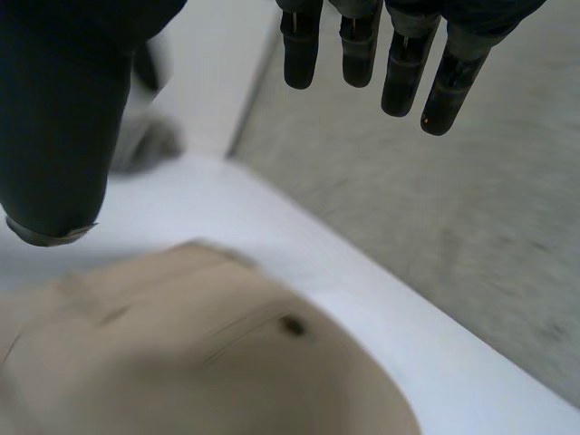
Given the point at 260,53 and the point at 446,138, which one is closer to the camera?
the point at 446,138

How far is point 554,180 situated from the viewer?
50.1 centimetres

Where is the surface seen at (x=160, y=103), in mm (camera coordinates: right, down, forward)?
(-273, -240, 770)

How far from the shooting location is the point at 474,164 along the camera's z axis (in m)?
0.571

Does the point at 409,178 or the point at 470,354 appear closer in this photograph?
the point at 470,354

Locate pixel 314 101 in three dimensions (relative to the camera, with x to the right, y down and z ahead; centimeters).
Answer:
(6.0, -25.0, 79.2)

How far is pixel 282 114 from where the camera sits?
2.803ft

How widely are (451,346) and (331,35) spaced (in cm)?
64.4

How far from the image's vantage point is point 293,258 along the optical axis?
542 mm

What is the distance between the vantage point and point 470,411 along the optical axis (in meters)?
0.367

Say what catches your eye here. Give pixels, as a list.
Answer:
- shorts [200,363]

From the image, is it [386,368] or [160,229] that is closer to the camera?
[386,368]

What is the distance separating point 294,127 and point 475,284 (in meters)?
0.495

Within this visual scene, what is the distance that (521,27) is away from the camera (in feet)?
1.751

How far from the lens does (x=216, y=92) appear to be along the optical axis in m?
0.845

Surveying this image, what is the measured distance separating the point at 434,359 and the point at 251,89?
2.420ft

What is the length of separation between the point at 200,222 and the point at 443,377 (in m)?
0.375

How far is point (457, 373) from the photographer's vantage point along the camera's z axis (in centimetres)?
42.6
